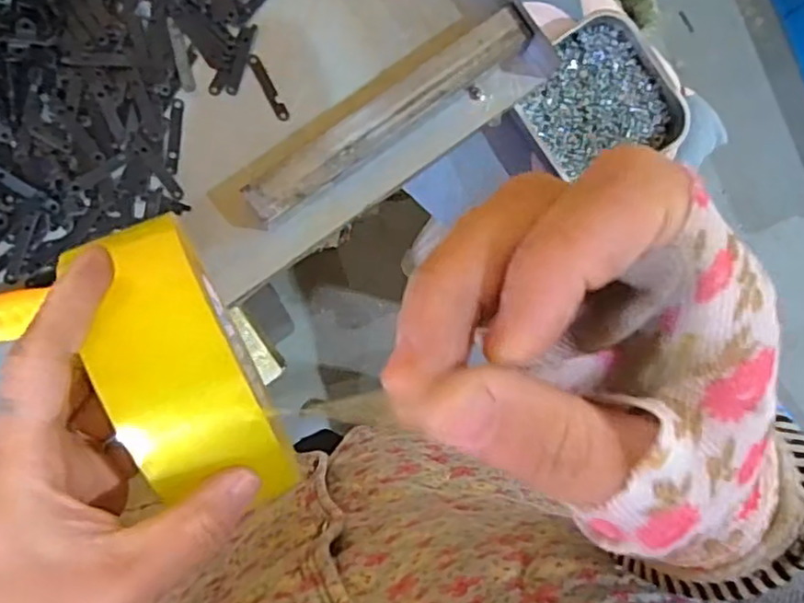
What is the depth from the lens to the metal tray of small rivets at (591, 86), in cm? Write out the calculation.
Opposite edges: (587, 16), (675, 157)
Real size parallel to the image plane ≈ 19.3 cm
Size in the image = √((675 - 587)² + (157 - 16)²) = 166 px
Focal length ≈ 660 px
Distance = focal length · real size / size in the image = 660 · 19.3 / 166 = 76.7 cm
